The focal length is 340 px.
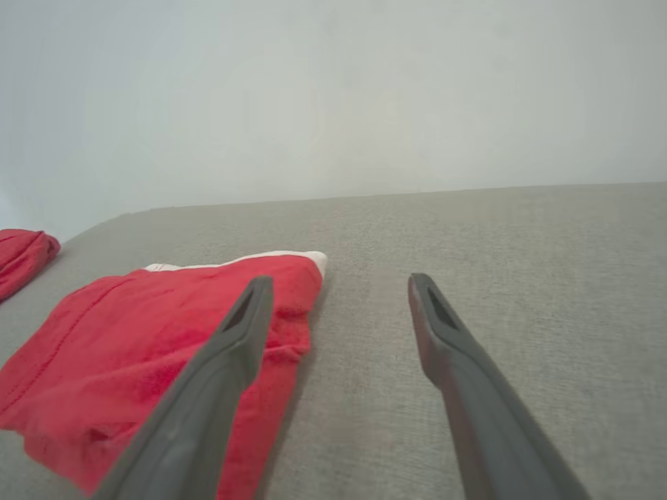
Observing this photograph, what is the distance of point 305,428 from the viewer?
0.561 ft

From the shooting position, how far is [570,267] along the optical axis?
0.705 feet

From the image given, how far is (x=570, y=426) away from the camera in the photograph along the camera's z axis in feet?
0.448

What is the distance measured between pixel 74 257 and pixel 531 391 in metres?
0.544

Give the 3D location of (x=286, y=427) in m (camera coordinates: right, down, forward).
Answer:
(-0.025, 0.094, 0.175)

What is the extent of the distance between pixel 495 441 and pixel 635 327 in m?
0.171

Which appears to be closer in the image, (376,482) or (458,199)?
(376,482)

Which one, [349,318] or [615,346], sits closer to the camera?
[615,346]

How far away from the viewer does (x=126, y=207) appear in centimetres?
79.6

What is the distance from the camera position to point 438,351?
3.17 inches

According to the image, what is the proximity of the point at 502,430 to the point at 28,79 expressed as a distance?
0.991 m

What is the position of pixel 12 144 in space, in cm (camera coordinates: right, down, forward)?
(-75.2, -24.7, 82.9)

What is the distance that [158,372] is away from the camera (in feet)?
0.525

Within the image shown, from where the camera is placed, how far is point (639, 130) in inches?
15.68

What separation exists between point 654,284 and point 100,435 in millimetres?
298

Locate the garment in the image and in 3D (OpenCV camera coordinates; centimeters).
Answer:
[144,348], at (-9.8, 5.1, 17.7)

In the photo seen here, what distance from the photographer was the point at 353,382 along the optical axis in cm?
18.4
